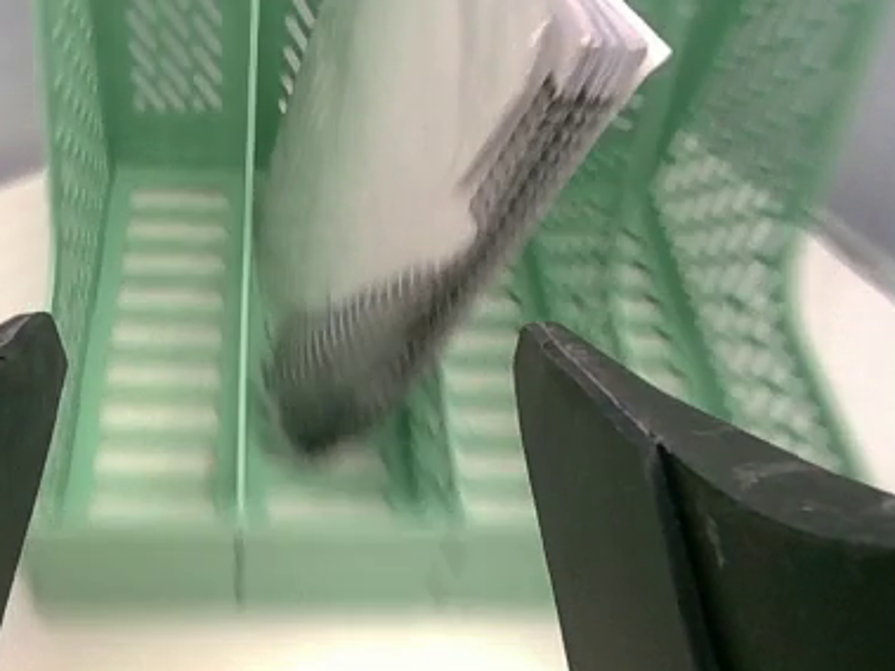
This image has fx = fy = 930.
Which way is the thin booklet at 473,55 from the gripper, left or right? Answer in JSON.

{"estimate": "right"}

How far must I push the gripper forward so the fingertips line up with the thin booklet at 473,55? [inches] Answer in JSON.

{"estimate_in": 6.4}

